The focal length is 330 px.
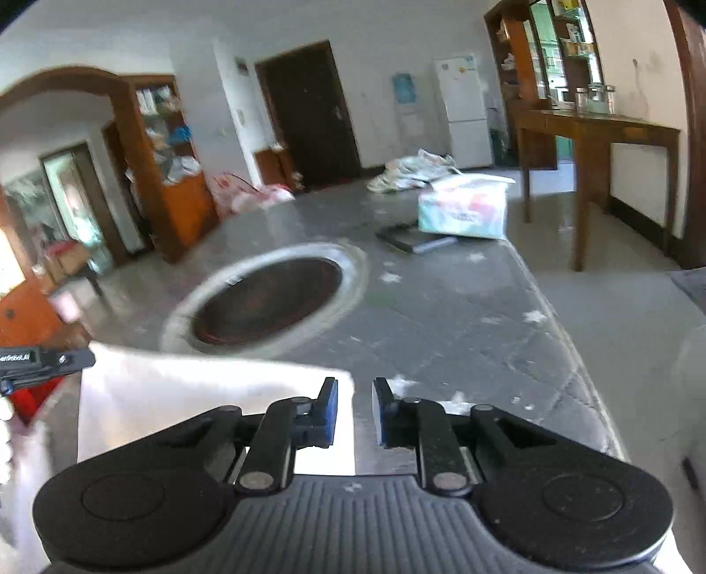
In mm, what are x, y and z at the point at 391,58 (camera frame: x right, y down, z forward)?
(482, -3091, 3223)

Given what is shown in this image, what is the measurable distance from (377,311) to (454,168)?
0.644 metres

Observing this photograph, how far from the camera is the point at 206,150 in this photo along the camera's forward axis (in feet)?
10.689

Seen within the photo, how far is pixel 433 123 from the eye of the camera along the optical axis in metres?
3.595

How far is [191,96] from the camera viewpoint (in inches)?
114.02

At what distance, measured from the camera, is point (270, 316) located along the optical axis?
0.395m

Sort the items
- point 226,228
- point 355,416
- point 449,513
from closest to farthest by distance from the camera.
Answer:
point 449,513
point 355,416
point 226,228

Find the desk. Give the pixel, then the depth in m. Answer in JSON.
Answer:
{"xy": [463, 318], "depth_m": 0.300}

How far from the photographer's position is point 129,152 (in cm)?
249.5

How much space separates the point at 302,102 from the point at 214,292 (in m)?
4.219

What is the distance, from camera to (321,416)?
0.094 meters

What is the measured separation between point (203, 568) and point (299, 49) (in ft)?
15.595

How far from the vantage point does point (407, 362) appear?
0.888 ft

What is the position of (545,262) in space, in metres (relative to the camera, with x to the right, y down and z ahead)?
(1.054, -0.236, 1.564)

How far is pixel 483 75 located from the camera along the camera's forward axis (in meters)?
3.125

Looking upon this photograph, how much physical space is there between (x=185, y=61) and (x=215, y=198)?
1810 millimetres

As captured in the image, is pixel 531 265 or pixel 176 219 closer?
pixel 531 265

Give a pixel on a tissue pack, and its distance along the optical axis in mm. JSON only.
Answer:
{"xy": [463, 208], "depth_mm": 408}

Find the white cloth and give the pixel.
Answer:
[185,398]

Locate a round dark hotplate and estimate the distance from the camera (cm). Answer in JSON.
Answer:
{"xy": [265, 305], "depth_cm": 42.7}

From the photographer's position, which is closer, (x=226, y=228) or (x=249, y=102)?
(x=226, y=228)
